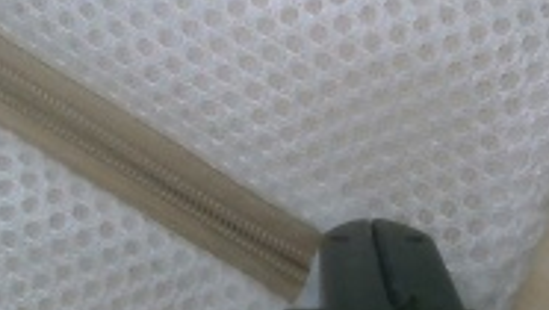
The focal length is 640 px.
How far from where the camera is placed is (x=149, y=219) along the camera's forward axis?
0.361 feet

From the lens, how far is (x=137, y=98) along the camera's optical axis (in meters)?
0.111

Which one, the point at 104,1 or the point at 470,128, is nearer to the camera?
the point at 470,128

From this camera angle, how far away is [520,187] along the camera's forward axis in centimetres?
10.3

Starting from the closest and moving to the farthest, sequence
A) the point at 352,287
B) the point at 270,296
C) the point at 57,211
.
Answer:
the point at 352,287
the point at 270,296
the point at 57,211

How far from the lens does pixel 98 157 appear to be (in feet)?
0.369

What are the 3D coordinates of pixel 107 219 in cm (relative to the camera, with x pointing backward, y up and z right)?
(-11.7, -1.2, -3.0)

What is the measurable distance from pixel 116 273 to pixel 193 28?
0.154ft

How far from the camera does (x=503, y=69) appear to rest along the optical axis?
104 millimetres

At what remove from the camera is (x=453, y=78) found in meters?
0.107

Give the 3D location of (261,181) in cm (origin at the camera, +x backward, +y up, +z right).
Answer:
(-10.3, -0.4, -0.2)

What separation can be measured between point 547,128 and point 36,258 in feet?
0.306

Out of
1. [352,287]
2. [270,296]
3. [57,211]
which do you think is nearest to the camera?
[352,287]

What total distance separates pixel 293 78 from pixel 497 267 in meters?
0.047

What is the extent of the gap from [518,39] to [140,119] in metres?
0.063

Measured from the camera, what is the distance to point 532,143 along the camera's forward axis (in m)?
0.101

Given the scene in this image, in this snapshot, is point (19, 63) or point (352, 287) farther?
point (19, 63)

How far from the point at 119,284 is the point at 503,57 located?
0.078m

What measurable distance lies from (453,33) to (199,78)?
0.045 metres

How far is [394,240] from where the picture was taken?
8.7 centimetres

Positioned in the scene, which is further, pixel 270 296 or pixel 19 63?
pixel 19 63

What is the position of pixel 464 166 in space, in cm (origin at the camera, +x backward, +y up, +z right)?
(-10.4, -0.2, 3.1)

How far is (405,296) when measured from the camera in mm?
72
